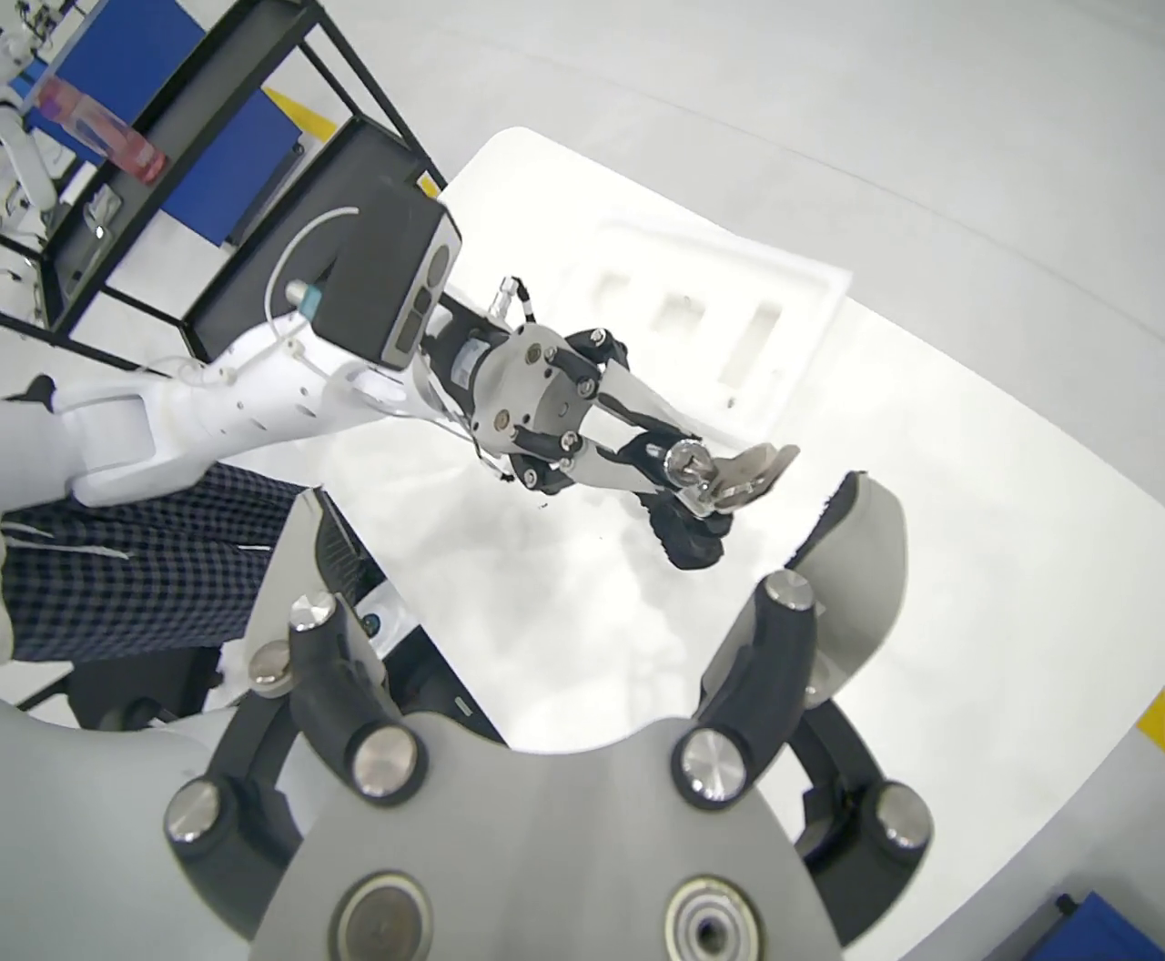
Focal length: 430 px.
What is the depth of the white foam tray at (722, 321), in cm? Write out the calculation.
Actual span ≈ 29.5 cm
Edges: (580, 252), (806, 368)
Apparent span = √((806 - 580)² + (368 - 252)²) = 254 px
Depth = focal length × actual span / apparent span = 430 × 29.5 / 254 = 49.9 cm
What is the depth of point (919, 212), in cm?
108.0
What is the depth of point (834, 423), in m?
0.434
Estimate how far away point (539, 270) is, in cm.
57.5
